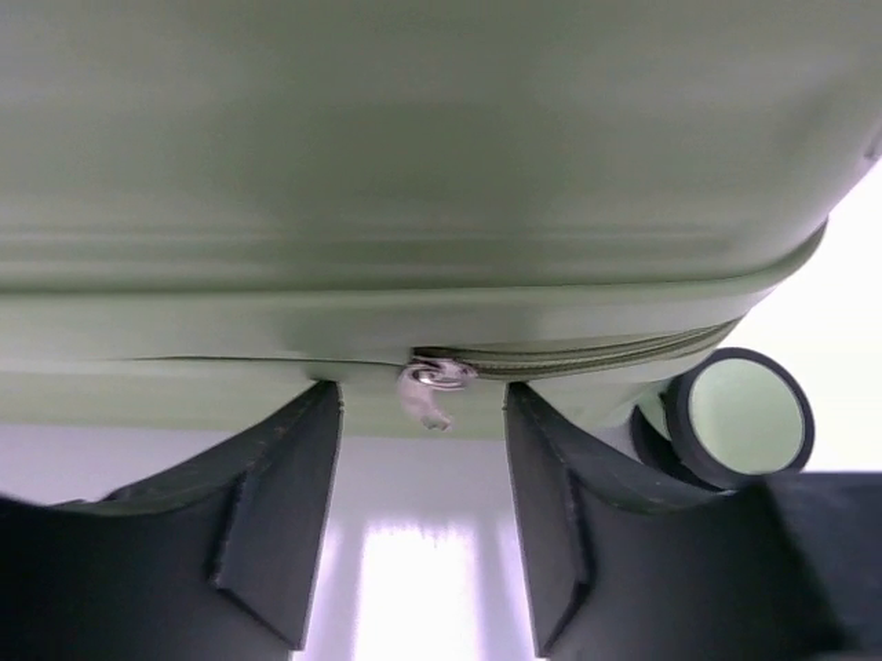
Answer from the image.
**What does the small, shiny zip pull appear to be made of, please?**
Apparently metal.

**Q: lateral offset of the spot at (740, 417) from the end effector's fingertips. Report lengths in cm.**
12.2 centimetres to the right

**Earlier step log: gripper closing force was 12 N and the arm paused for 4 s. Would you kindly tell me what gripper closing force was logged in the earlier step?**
The logged gripper closing force was 12 N.

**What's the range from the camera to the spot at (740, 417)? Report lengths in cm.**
around 20.9 centimetres

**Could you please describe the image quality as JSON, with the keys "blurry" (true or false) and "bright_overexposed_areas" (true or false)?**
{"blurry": true, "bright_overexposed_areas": true}

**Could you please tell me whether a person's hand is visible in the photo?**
No, none is visible.

